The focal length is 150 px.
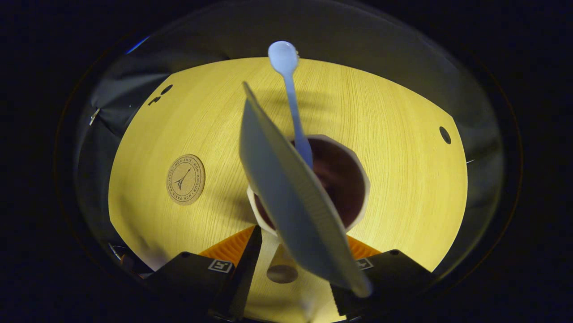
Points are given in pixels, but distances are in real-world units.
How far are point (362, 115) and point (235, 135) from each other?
0.213 m

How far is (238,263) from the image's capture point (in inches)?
2.81

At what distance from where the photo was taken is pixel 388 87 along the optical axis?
9.08 inches

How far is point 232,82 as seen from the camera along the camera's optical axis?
0.255 m

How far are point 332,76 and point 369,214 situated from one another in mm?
301

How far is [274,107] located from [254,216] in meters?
0.192

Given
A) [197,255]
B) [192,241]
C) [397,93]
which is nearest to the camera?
[197,255]

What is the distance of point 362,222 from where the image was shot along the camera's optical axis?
161 millimetres

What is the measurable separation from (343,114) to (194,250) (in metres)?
0.354

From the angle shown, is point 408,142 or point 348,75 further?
point 348,75

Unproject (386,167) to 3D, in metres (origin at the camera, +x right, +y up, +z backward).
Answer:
(0.151, -0.003, -0.180)

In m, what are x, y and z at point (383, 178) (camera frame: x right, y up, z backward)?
(0.141, -0.021, -0.176)

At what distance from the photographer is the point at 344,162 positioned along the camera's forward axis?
9.9 cm

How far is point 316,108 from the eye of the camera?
0.216 meters

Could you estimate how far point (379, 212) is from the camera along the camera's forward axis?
0.533 feet

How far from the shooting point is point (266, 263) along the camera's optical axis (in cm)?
15.3

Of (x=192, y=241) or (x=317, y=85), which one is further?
(x=317, y=85)

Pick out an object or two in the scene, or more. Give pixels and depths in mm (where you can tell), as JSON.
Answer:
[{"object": "yellow table", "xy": [403, 188], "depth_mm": 168}, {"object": "round cork coaster", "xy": [186, 179], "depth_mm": 194}, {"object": "white toothbrush", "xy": [288, 89]}, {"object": "cream cup", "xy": [355, 162], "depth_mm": 90}, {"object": "white toothpaste tube", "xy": [291, 197]}]
